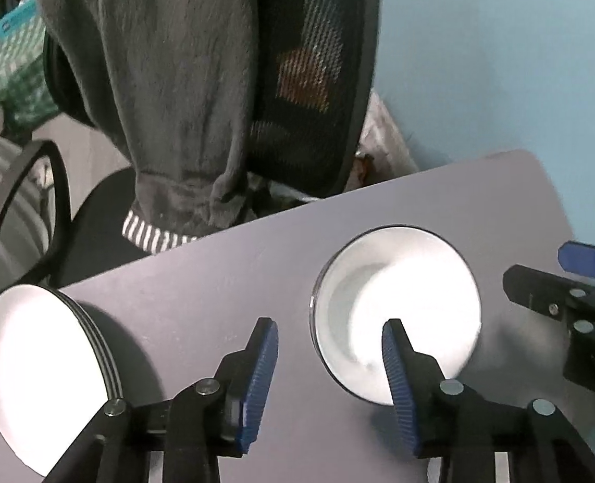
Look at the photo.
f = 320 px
[request] Quick one: depth of the spot at (386,58)?
a: 19.4cm
b: 12.1cm
c: 50.0cm
d: 31.2cm
[reply] c
[request] Measure how far the spot at (115,211) and the spot at (363,154) are from each other.
a: 52.8cm
b: 96.1cm
c: 174.9cm
[reply] a
[request] depth from camera for the spot at (115,211)
a: 47.6cm
b: 22.8cm
c: 32.9cm
d: 68.7cm
[reply] a
[request] what depth is the spot at (165,259) at
a: 24.8cm
b: 13.7cm
[reply] a
[request] Which of the spot at (79,185) or the spot at (231,309) is the shorter distance from the camera?
a: the spot at (231,309)
b: the spot at (79,185)
[reply] a
[request] Between the spot at (165,259) and the spot at (79,185), how far is it?
a: 62.2cm
b: 160.2cm
c: 38.8cm
d: 99.9cm
[reply] d
[request] How much distance lies between the spot at (279,312) and the spot at (386,58), point to point?
a: 30.2cm
b: 49.8cm
c: 18.3cm
d: 11.1cm
[reply] b
